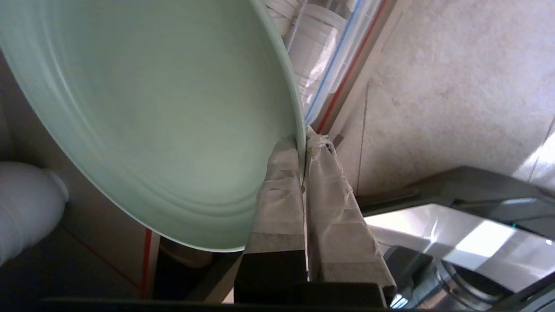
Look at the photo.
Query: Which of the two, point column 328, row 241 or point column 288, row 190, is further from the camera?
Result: It would be point column 288, row 190.
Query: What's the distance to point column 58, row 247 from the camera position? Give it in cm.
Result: The depth is 46.7 centimetres.
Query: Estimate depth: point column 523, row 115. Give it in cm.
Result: 52.0 centimetres, roughly.
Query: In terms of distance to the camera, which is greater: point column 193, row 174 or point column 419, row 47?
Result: The more distant is point column 419, row 47.
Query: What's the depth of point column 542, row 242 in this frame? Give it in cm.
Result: Close to 39.1 centimetres.
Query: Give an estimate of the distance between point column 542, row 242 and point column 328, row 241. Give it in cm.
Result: 48.8 centimetres
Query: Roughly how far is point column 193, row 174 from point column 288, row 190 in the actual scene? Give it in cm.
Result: Approximately 12.6 centimetres.
